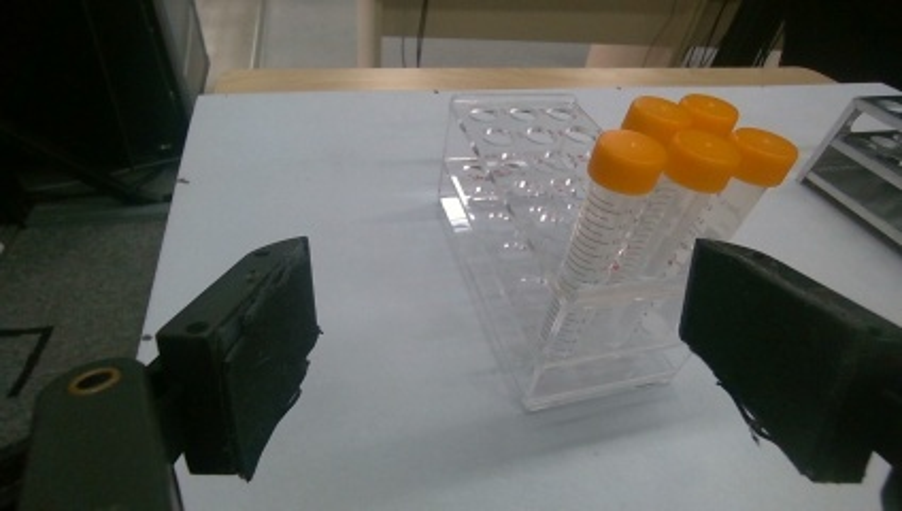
Question: To get the orange-capped tube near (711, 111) out of the picture by the shortest sideways route, do I slide it right or left?
Answer: right

Question: Which side of the image, left or right, is farther from the orange cap near (628, 160)?
Answer: left

